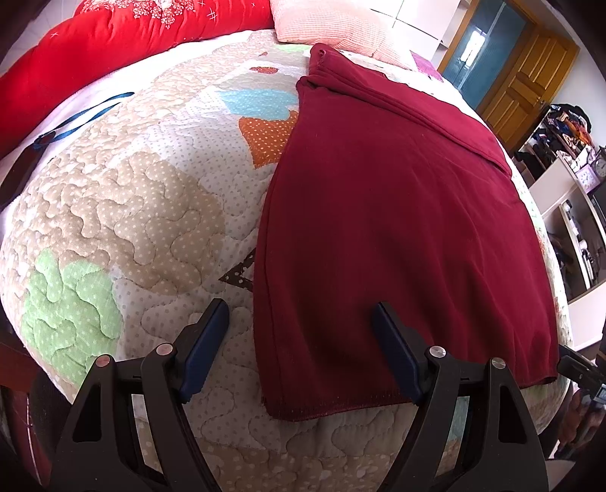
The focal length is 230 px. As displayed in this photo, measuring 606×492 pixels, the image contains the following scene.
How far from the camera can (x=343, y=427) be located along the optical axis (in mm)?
92

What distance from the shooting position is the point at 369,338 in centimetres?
11.4

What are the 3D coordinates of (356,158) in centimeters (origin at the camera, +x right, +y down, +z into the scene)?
(4.5, -7.2, 17.4)

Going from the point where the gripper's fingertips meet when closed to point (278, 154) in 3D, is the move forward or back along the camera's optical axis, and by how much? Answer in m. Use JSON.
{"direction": "forward", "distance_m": 0.038}

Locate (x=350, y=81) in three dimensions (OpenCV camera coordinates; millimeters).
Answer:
(65, -213, 237)

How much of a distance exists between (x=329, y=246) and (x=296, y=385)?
7.7 centimetres

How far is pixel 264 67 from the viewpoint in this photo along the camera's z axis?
0.280 meters

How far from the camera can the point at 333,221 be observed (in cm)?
14.1

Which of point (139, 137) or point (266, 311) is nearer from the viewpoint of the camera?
point (266, 311)

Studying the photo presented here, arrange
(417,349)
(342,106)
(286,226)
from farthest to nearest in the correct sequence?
1. (342,106)
2. (286,226)
3. (417,349)

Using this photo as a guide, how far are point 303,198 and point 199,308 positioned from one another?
8.9 cm

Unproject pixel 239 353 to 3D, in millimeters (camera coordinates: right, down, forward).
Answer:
(-28, 50, 102)

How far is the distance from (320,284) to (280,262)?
2.4cm

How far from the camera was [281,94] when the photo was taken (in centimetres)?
23.3

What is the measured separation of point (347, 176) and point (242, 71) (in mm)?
255

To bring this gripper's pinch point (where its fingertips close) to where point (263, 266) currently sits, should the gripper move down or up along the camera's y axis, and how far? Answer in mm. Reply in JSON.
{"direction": "up", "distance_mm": 26}

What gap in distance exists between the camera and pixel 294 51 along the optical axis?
1.130ft

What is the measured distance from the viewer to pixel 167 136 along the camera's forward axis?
0.152m

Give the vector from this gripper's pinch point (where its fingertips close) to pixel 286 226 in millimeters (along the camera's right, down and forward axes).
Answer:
(-7, -47, 2)

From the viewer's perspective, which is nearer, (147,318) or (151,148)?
(147,318)

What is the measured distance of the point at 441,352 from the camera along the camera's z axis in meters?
0.070

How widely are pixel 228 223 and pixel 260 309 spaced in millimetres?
54

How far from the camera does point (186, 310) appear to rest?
0.105 meters

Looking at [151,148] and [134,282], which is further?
[151,148]

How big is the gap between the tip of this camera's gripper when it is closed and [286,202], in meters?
0.065

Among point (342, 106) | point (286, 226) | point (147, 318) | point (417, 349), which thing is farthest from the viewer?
point (342, 106)

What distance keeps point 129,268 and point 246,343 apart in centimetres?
7.5
